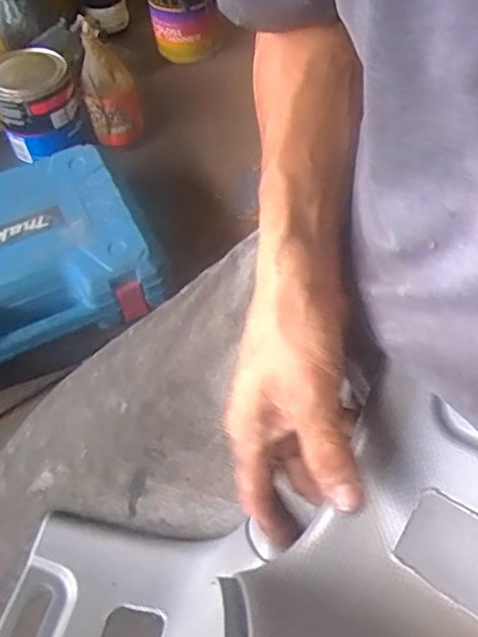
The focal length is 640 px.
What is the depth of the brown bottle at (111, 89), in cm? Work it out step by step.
Endpoints: (83, 16), (124, 146)
Actual size ~ 17.8 cm
Apparent size = sqrt((124 - 83)**2 + (146 - 16)**2) = 136 px
Distance = focal length * actual size / apparent size = 640 * 17.8 / 136 = 83.8 cm
